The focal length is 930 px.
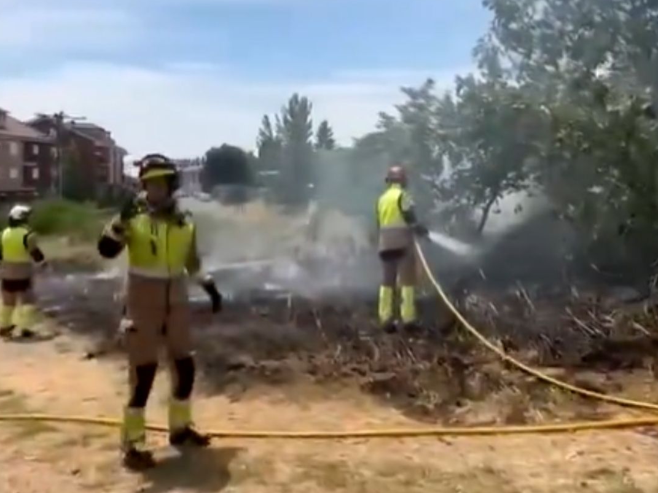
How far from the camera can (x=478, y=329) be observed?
26.8 feet

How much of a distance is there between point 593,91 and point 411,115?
3.56 metres

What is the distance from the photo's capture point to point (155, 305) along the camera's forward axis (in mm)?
5065

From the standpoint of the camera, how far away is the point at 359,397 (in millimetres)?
6440

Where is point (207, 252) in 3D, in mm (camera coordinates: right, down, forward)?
(-2006, 92, 15456)

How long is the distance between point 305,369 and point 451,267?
4.80 meters

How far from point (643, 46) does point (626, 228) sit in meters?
2.71

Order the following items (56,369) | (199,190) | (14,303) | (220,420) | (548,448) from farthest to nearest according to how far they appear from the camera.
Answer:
(199,190)
(14,303)
(56,369)
(220,420)
(548,448)

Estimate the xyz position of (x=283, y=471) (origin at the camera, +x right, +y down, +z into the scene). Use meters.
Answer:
(-0.24, 1.18, 4.87)

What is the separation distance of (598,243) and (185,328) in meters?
5.30

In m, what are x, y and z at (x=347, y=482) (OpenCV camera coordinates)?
(0.09, 1.18, 4.65)

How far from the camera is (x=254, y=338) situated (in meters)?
8.44

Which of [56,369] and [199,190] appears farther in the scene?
[199,190]

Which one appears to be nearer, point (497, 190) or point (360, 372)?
point (360, 372)

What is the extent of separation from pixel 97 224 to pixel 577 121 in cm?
1459

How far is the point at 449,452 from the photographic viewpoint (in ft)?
16.7

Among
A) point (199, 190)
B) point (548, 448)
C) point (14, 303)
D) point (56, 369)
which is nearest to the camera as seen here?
point (548, 448)

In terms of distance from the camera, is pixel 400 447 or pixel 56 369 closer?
pixel 400 447

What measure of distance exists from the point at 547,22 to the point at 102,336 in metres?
5.75

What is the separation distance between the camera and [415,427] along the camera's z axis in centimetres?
558

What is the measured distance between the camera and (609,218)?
8.23 metres

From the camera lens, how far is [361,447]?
526cm

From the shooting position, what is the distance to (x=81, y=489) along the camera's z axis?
185 inches
